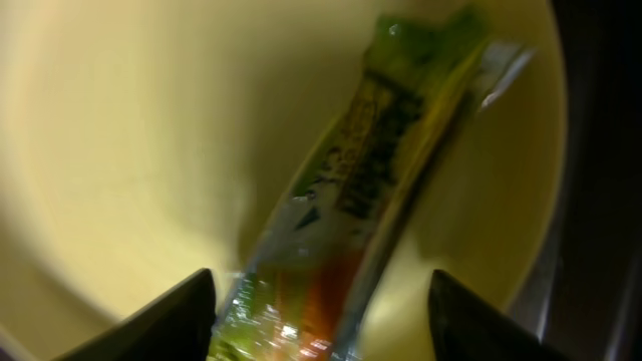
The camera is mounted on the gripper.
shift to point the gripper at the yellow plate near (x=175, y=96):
5 cm left, 5 cm up.
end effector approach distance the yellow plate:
3 cm.
